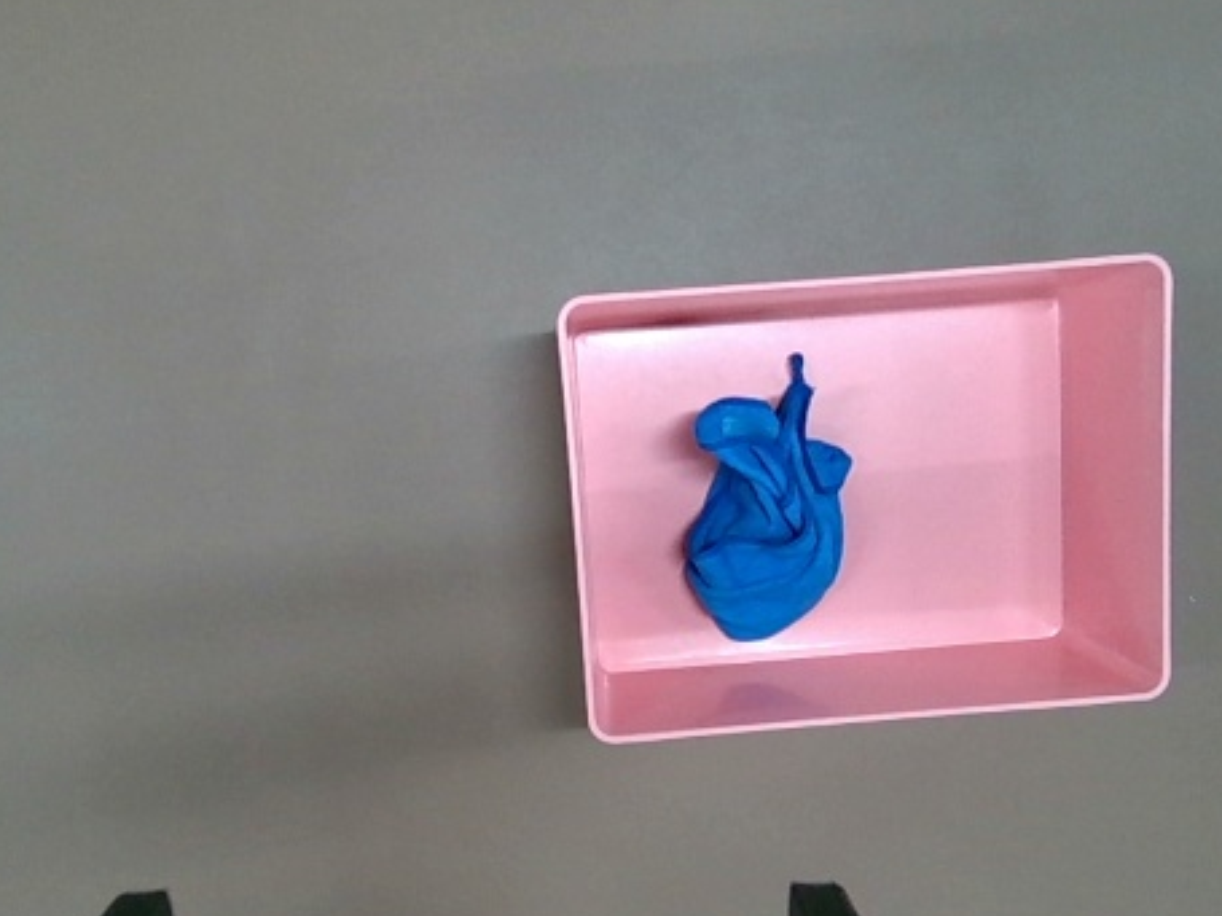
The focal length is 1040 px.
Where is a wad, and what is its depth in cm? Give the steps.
Pixel: (766, 527)
Edge pixels: (708, 492), (839, 502)
Size in pixels = √((839 − 708)² + (502 − 492)²) = 131 px
Actual size ≈ 7.8 cm
Distance from the camera = focal length × actual size ÷ size in pixels = 1040 × 7.8 ÷ 131 = 61.9 cm
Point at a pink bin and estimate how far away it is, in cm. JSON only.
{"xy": [1137, 474], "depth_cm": 58.0}
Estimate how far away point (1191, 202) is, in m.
0.626
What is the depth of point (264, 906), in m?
0.692
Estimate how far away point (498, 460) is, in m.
0.648
